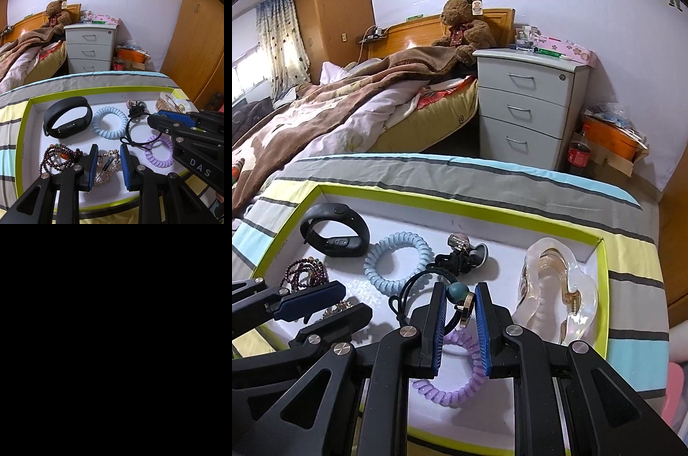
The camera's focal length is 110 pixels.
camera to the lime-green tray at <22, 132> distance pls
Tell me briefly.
That's 10.3cm.
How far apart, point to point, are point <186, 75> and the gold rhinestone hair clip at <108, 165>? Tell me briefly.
Approximately 88.2cm.
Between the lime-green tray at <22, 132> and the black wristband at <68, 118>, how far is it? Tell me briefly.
It's about 7.4cm.
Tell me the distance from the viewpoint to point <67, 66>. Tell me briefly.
Roughly 92.0cm from the viewpoint.
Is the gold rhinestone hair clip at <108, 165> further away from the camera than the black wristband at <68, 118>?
no
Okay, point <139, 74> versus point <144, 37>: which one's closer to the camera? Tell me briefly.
Point <139, 74> sits closer.
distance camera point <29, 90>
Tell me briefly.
Looks like 18.9cm.
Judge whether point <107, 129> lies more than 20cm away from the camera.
no
